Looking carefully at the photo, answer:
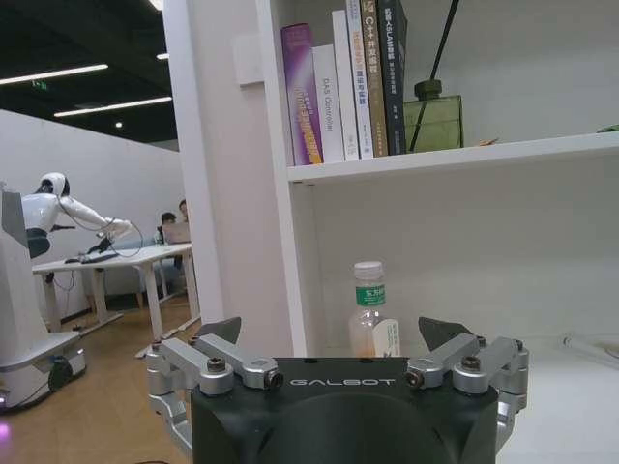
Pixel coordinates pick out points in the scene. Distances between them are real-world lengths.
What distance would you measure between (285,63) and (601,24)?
54.8 centimetres

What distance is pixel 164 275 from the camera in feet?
15.70

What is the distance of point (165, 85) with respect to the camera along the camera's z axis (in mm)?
6230

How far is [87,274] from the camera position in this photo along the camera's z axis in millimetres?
4169

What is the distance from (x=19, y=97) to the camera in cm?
605.8

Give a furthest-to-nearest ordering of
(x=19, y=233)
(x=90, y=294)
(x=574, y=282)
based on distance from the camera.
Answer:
(x=90, y=294) > (x=19, y=233) > (x=574, y=282)

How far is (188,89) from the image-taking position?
75.1cm

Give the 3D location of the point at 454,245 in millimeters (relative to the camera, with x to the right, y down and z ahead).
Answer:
(271, 14, 715)

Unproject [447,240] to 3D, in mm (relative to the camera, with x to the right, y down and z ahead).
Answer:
(258, 5, 715)

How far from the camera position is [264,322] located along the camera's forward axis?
790 millimetres

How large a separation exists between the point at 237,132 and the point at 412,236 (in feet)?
1.31

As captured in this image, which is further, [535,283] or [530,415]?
[535,283]

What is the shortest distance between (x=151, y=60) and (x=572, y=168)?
665.1 centimetres

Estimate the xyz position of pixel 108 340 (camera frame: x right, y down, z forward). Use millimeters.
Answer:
(-1769, 905, 3321)

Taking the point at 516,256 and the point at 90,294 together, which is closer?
the point at 516,256

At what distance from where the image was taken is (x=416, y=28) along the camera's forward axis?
0.68 meters

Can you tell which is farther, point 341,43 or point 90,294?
point 90,294

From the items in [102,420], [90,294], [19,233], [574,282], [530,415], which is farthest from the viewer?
[90,294]

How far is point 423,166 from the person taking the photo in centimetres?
48.6

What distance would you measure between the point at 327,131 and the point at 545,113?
417 mm

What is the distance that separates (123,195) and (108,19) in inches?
93.76

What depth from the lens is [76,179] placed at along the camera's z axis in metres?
4.30

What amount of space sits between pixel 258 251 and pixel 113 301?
433.6cm
